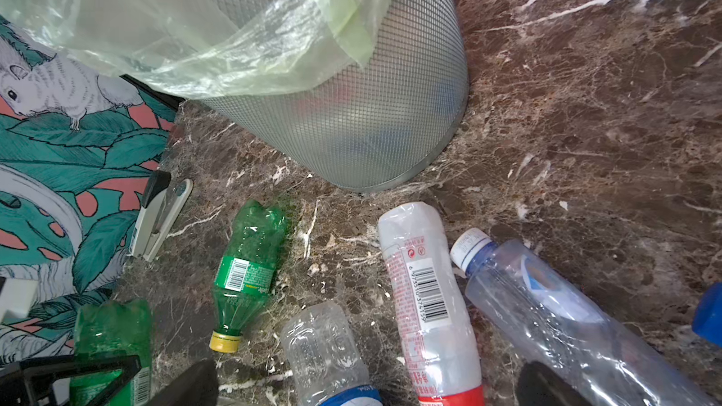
Judging by the camera image, is 'the gripper is not to the left of the blue-labelled bottle at (553, 324)' false or true? Answer in JSON.
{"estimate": "false"}
If I widen the canvas only on the side opposite where the blue-labelled bottle at (553, 324) lies relative to the gripper, do I extend the right or left edge? Answer in JSON.
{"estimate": "left"}
